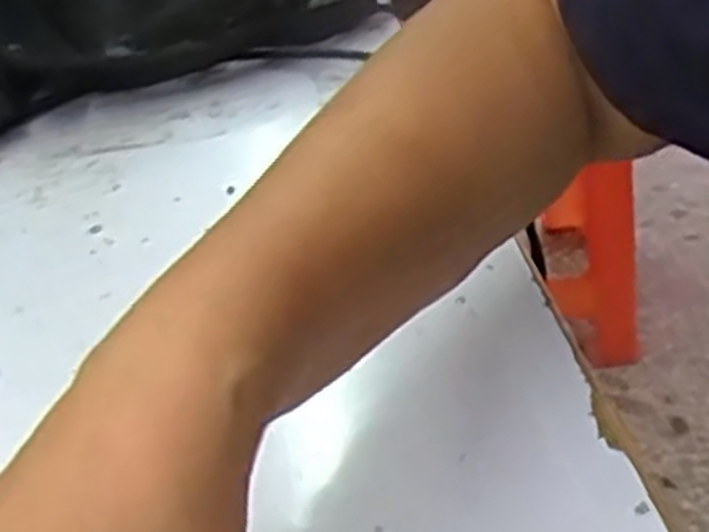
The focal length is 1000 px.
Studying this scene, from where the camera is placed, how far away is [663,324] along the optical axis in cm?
150.6

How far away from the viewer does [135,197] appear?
18.49 inches

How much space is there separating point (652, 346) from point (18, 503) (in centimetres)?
139.3

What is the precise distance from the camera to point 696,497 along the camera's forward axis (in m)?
1.243

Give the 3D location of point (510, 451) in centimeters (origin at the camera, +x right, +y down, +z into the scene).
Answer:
(5.1, 6.1, 32.7)

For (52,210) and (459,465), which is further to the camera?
(52,210)

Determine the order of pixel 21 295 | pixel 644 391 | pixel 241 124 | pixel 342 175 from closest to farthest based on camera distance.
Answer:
pixel 342 175 → pixel 21 295 → pixel 241 124 → pixel 644 391

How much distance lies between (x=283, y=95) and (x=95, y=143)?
103mm

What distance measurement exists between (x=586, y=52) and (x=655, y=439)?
110.6cm

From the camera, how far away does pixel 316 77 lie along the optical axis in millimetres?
551

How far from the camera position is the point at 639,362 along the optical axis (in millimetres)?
1443

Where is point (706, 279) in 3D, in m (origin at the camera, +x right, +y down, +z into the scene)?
(0.576, 0.022, 1.629)

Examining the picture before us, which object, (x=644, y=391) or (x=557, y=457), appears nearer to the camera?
(x=557, y=457)

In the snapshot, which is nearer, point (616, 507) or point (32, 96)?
point (616, 507)

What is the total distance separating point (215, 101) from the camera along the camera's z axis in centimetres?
53.9

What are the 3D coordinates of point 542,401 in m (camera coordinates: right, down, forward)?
(0.064, 0.046, 0.341)

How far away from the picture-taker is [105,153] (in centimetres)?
50.5

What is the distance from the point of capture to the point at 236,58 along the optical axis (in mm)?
557

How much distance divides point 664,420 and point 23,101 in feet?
3.443

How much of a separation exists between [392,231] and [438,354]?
11.5 centimetres

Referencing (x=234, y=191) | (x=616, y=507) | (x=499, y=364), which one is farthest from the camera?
(x=234, y=191)

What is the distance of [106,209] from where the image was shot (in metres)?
0.466
